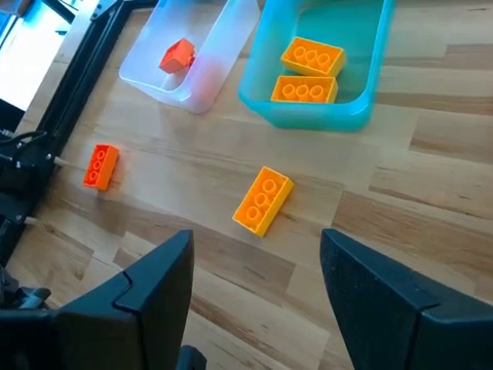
The forward distance from the fingertips along the gripper's pointing direction to the yellow-orange block at [271, 186] is 8.9 inches.
Aligning the TCP with the yellow-orange block at [271, 186] requires a shift to the right.
Aligning the TCP with the orange-red block at [98, 175] requires a shift to the left.
The gripper's remaining advance to be level with the orange-red block at [98, 175] is 13.9 inches.
